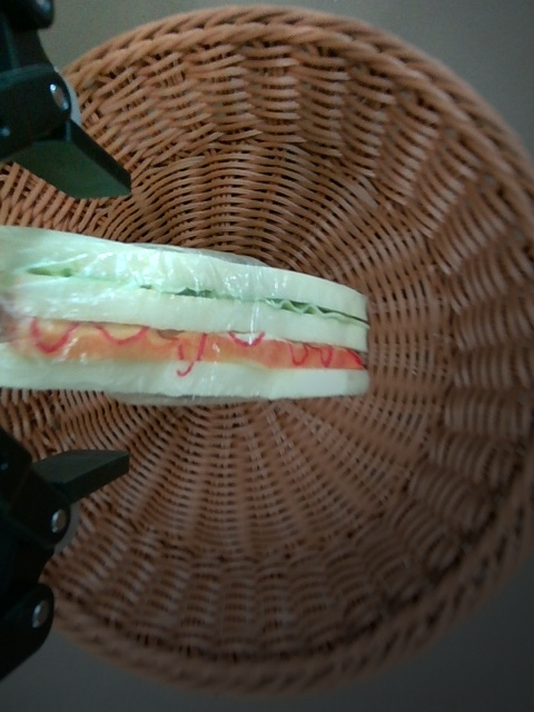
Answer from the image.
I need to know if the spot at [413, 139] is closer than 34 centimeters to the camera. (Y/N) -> Y
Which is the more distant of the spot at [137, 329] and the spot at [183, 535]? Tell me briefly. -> The spot at [183, 535] is further.
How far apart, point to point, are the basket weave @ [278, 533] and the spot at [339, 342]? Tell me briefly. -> They're about 10.7 centimeters apart.
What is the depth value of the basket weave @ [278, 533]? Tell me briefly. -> Around 22.1 centimeters.
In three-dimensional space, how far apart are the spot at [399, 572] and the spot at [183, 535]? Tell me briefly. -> I get 11.2 centimeters.
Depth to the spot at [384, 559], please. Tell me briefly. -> 19.5 centimeters from the camera.
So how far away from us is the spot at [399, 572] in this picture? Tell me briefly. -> 18.5 centimeters, roughly.
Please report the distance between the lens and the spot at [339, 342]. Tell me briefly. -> Its depth is about 18.1 centimeters.
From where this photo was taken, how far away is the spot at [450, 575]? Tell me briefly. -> I'd estimate 16.7 centimeters.
